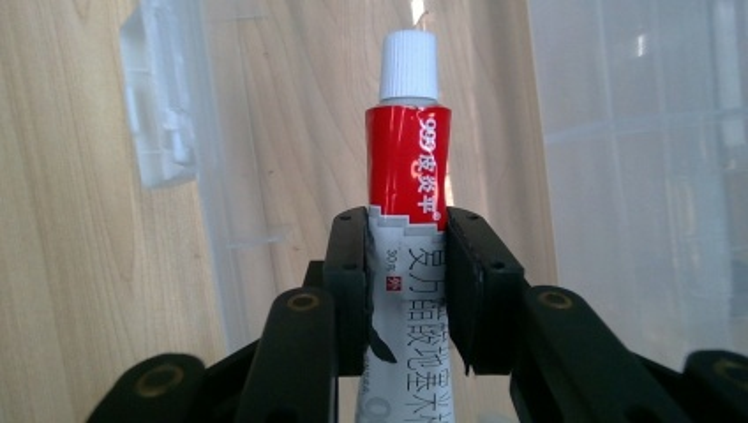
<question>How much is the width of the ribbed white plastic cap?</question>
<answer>0.014 m</answer>
